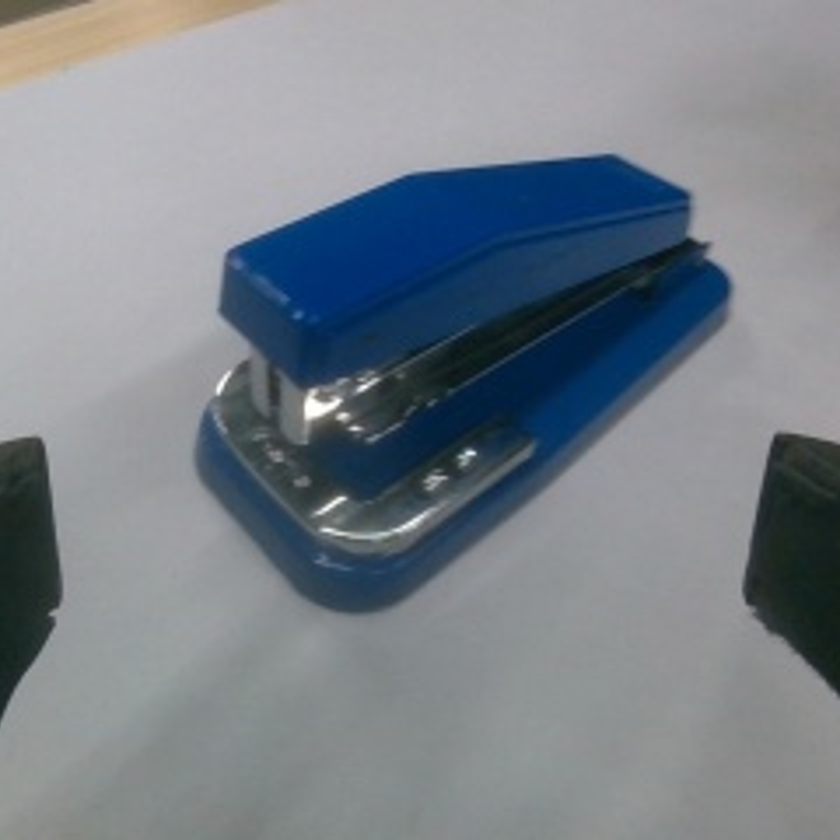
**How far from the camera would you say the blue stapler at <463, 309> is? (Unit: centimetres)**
~12.8 cm

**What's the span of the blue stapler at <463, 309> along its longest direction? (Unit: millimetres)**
~113 mm

